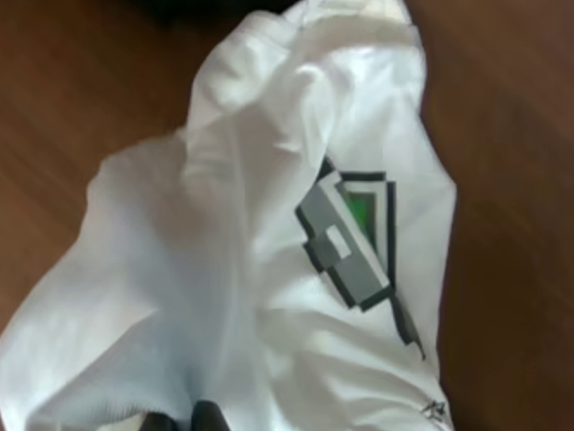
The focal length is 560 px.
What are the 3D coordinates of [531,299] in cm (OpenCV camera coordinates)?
(16.0, 5.6, 40.2)

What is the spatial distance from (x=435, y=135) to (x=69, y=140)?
0.790 feet

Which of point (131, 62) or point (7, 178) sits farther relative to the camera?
point (131, 62)

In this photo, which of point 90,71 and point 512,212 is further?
point 512,212

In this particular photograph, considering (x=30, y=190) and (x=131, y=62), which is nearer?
(x=30, y=190)

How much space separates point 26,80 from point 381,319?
0.871ft

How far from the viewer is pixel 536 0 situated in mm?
429

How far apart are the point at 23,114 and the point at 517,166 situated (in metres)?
0.330

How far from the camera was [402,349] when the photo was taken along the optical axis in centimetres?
34.8

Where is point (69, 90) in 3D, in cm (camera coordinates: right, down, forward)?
(-13.7, -8.0, 33.9)

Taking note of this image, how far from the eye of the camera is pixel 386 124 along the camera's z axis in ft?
1.200

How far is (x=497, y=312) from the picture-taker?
1.295 ft

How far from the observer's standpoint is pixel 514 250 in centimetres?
40.3

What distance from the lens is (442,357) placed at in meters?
0.381

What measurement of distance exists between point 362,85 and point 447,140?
3.21 inches

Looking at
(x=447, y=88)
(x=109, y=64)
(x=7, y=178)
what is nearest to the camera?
(x=7, y=178)

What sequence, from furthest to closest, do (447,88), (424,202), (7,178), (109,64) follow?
1. (447,88)
2. (424,202)
3. (109,64)
4. (7,178)

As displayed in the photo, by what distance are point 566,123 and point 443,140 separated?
0.299 feet

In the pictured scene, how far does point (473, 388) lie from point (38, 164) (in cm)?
31.4

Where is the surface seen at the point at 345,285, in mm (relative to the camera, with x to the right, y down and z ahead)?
(33, 42, 345)

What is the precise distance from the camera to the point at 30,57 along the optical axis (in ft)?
1.101

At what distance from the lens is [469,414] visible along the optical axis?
15.03 inches

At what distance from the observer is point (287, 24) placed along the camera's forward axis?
34.0 centimetres
